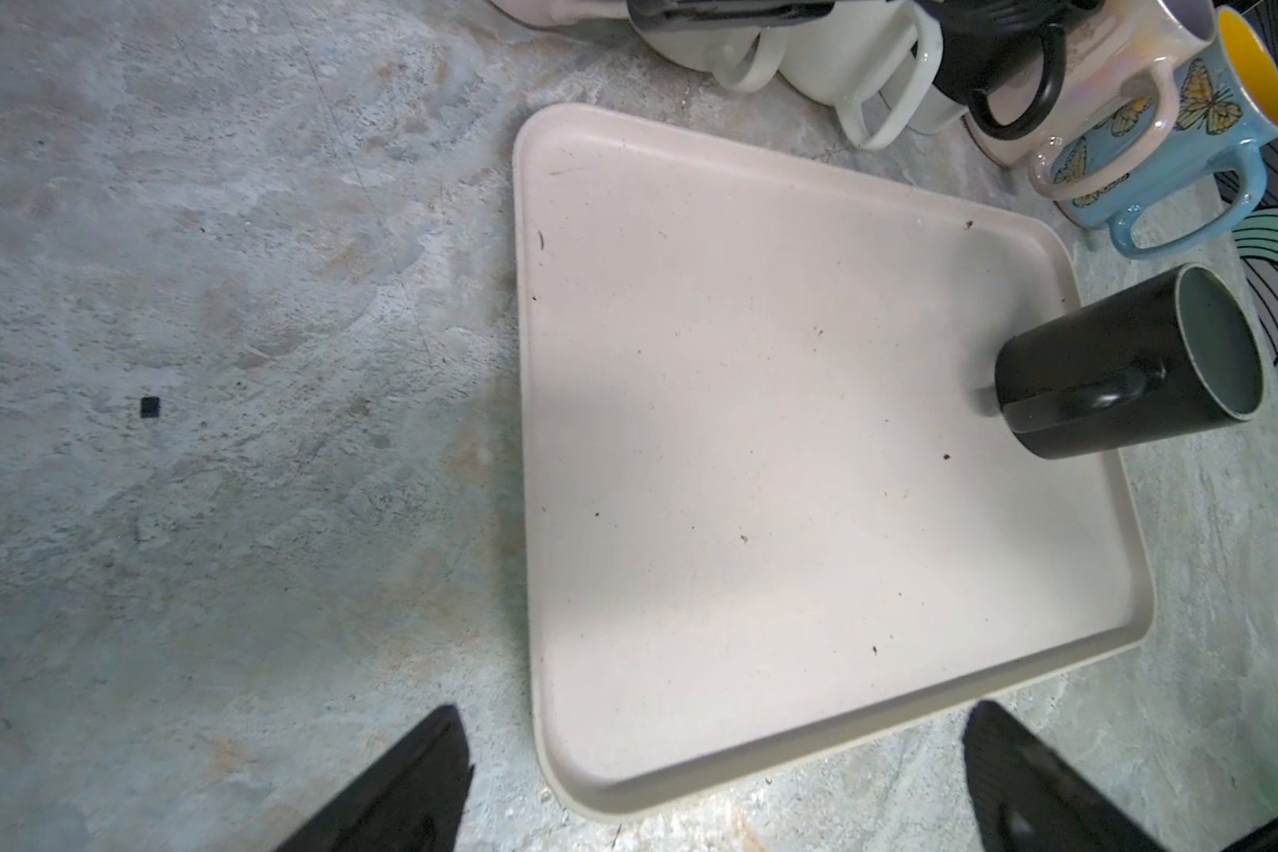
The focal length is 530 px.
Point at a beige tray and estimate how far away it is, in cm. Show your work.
Pixel: (810, 559)
Edge pixels: (825, 165), (845, 743)
Apparent size = √((845 − 825)² + (743 − 165)²) = 578 px
Physical size ≈ 27.3 cm
Depth = focal length × physical size / apparent size = 530 × 27.3 / 578 = 25.0 cm
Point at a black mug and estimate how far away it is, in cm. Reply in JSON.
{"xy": [1145, 366], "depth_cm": 25.4}
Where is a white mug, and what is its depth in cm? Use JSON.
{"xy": [1150, 30], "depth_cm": 29.5}
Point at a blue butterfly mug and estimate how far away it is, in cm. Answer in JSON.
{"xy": [1234, 95], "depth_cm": 31.8}
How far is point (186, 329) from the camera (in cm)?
17.0
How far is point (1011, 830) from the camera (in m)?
0.08
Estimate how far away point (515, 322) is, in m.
0.21
